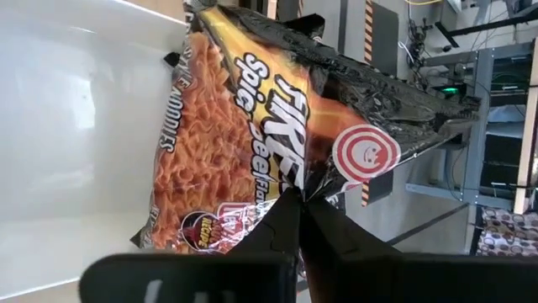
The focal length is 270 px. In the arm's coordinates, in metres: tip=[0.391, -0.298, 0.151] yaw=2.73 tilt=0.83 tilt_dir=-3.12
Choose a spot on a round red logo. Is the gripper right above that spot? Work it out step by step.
Round red logo: pixel (366, 153)
Where the gripper would land: (157, 169)
Gap right in the picture ≈ 0.006 m
Gap up in the picture ≈ 0.019 m
Picture right, in the arm's axes = (cos(yaw), sin(yaw)) = (cos(2.73), sin(2.73)) = (-0.916, 0.400)
Picture up, in the arm's axes = (-sin(yaw), cos(yaw)) = (-0.400, -0.916)
Move = gap right × picture right + gap up × picture up = 0.006 × (-0.916, 0.400) + 0.019 × (-0.400, -0.916) = (-0.013, -0.015) m
Target = tip + move = (0.391, -0.298) + (-0.013, -0.015) = (0.378, -0.313) m
Length of the move = √((-0.013)² + (-0.015)²) = 0.01985 m
Lined up (within 0.02 m)? 0.01985 < 0.02, so yes
